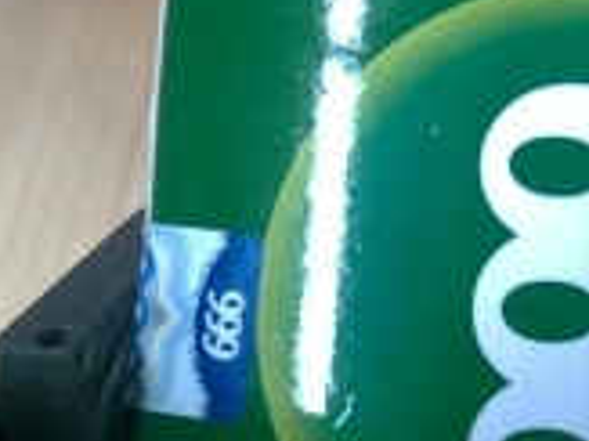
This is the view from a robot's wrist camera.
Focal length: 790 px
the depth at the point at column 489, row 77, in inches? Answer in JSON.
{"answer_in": 3}

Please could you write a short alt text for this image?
Close-up of a shiny green package with a blue and white label beside a dark gripper part.

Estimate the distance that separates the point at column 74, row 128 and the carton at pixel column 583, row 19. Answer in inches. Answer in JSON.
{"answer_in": 11}

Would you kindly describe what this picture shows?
A close-up of a glossy green surface with large white rounded lettering, a curved yellow-green outline, a blue and white label and a bright streak of glare, with a dark gripper part at the left edge and a light brown surface behind.

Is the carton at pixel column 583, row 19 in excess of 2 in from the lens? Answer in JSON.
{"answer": true}

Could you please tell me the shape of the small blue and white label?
Roughly rectangular

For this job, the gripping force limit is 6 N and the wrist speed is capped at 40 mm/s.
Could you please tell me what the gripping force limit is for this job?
6 N

